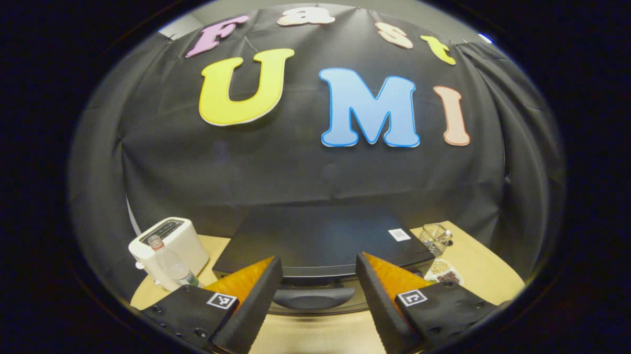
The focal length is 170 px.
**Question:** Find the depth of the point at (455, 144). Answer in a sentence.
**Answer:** The distance from the camera to the point at (455, 144) is 51.6 cm.

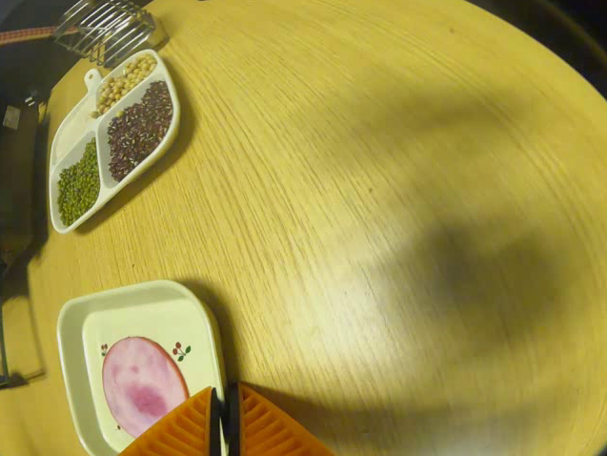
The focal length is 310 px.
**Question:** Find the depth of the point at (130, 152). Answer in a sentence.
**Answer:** The distance from the camera to the point at (130, 152) is 18.0 cm.

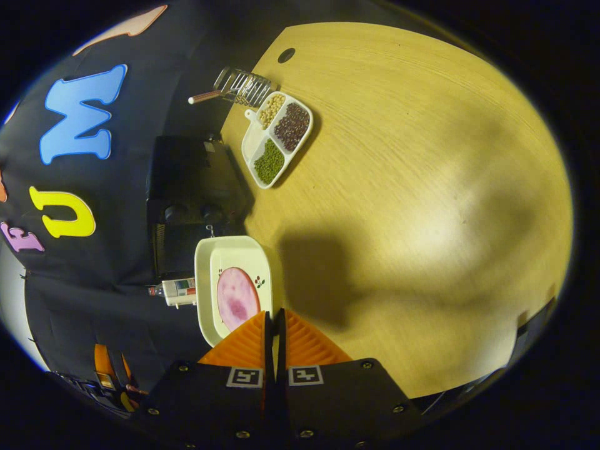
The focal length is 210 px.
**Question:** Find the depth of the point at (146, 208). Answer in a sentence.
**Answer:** The distance from the camera to the point at (146, 208) is 24.3 cm.

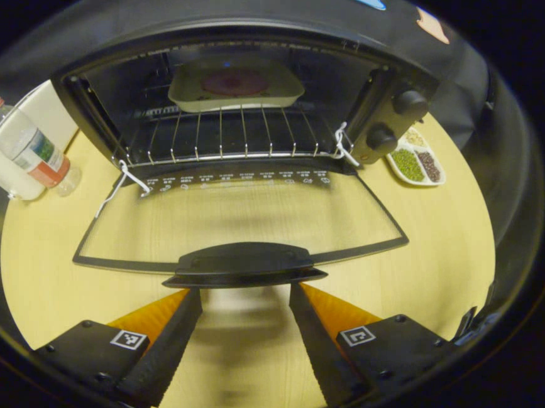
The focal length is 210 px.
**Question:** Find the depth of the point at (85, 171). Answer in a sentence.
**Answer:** The distance from the camera to the point at (85, 171) is 21.8 cm.

